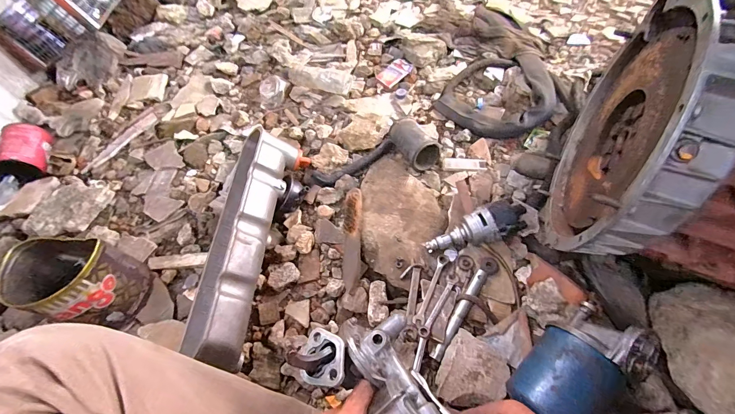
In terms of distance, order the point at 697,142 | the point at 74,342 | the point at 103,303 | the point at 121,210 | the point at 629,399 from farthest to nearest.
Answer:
the point at 121,210 > the point at 103,303 > the point at 629,399 > the point at 697,142 > the point at 74,342

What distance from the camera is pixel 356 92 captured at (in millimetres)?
962

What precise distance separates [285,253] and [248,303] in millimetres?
139

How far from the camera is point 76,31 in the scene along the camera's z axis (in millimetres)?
1066

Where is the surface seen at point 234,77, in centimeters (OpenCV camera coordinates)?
(-42.3, -41.0, 104.8)

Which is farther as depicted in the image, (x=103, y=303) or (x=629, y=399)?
(x=103, y=303)

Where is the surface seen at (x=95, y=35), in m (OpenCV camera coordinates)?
(-0.881, -0.554, 1.071)

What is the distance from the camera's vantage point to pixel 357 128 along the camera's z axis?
0.851m

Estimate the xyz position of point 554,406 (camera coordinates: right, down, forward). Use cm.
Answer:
(24.5, 26.2, 43.4)

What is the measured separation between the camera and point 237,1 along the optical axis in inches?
50.48

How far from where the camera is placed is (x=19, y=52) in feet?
3.512

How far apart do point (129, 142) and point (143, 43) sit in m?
0.518

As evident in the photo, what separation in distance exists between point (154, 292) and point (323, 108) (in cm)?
61.4

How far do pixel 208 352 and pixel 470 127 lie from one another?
0.731 metres

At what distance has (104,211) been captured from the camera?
2.595ft

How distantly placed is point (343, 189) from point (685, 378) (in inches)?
24.57

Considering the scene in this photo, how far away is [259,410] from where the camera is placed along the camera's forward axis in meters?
0.381

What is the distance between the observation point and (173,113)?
3.146 feet

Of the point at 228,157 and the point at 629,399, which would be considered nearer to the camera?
the point at 629,399

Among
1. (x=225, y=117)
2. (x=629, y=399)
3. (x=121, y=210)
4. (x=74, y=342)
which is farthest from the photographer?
(x=225, y=117)

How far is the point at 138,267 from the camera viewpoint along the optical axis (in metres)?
0.646

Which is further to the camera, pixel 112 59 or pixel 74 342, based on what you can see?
pixel 112 59

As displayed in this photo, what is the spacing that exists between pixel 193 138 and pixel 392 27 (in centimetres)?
72.9
